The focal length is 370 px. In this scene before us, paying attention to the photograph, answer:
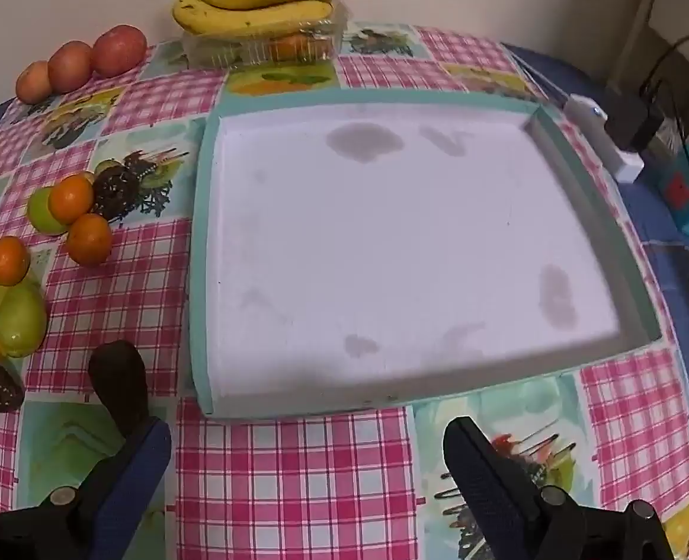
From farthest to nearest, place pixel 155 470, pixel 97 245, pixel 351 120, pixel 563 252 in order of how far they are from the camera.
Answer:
pixel 351 120 → pixel 563 252 → pixel 97 245 → pixel 155 470

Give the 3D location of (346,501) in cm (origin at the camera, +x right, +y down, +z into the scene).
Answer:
(0.4, 10.8, 15.5)

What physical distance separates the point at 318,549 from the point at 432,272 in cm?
16.9

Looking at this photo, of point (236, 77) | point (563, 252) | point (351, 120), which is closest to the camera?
point (563, 252)

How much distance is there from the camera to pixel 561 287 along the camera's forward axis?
0.224 metres

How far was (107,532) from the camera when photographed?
52 millimetres

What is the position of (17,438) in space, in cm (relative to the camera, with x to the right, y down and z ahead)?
(-21.2, 9.8, 14.7)

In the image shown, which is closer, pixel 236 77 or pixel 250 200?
pixel 250 200

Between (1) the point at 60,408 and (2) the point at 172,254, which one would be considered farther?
(2) the point at 172,254

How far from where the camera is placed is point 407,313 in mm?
207

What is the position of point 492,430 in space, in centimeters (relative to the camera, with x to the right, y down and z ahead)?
(8.4, 8.0, 17.7)

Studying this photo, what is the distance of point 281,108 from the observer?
0.268 metres

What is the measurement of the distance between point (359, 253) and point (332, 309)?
4.1 centimetres

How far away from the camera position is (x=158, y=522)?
0.456 ft

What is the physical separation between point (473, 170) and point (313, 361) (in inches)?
7.64

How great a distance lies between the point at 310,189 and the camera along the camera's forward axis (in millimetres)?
247

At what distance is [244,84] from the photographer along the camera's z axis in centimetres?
32.3

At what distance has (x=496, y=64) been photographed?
0.402 metres

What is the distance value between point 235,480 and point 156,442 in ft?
0.301

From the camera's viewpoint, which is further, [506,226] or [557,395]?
[506,226]

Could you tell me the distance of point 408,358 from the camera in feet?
0.637

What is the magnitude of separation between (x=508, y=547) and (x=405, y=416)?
122 millimetres

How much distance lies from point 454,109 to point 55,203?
326 mm
